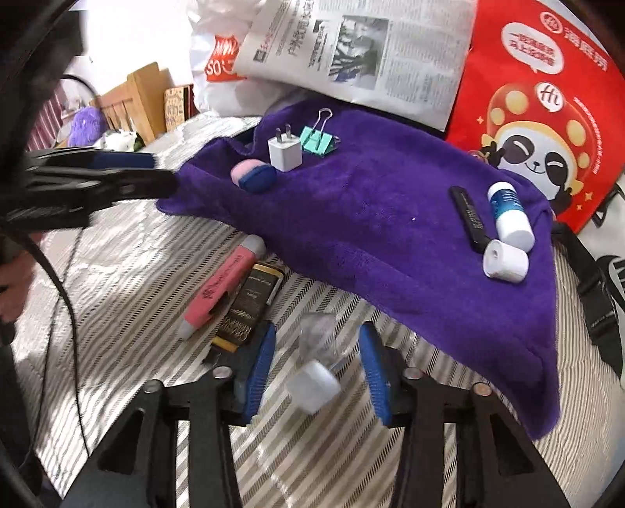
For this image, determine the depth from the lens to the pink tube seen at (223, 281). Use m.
Estimated at 0.146 m.
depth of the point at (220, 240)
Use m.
Its depth is about 0.180 m.
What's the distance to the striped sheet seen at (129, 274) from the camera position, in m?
Maybe 0.161 m.
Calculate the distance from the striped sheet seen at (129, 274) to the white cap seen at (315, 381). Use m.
roughly 0.178 m
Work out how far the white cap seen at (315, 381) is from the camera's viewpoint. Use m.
Estimated at 0.108 m.
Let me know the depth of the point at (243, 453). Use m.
Estimated at 0.098 m.
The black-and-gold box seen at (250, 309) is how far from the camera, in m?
Estimated at 0.138 m.
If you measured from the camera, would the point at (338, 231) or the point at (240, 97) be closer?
The point at (338, 231) is the nearer one.
